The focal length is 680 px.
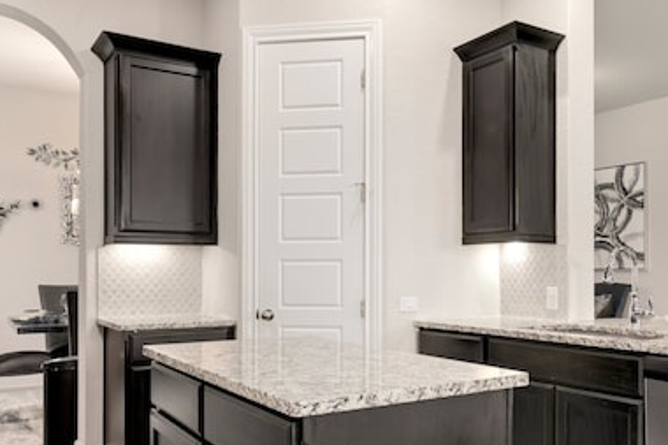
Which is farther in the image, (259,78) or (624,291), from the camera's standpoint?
(624,291)

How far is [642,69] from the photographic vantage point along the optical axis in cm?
616

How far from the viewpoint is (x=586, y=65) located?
150 inches

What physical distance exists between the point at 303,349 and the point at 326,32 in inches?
87.2

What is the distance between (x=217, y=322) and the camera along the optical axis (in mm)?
4002

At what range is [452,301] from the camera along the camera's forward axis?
4.04 metres

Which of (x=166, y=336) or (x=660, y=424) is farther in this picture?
(x=166, y=336)

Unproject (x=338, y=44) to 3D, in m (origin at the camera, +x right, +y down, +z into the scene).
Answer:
(0.04, -1.02, 4.03)

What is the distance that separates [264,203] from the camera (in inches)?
160

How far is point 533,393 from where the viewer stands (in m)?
2.99

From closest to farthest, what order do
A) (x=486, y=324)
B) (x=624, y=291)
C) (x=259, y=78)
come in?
(x=486, y=324) < (x=259, y=78) < (x=624, y=291)

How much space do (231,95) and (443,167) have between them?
1.36 meters

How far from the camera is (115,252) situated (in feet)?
14.3

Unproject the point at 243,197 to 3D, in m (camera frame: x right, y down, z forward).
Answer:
(-0.52, -0.14, 4.08)

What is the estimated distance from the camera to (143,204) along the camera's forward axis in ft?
13.9

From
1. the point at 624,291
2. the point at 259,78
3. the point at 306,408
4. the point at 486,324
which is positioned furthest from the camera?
the point at 624,291

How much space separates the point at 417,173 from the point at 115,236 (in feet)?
5.94

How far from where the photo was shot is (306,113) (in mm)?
4067

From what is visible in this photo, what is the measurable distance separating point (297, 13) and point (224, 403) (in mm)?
2847

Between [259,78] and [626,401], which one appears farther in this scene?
[259,78]

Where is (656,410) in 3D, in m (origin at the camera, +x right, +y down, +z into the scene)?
(1.23, 0.72, 2.43)

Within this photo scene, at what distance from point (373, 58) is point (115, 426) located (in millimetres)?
2569

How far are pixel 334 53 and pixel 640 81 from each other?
392 centimetres
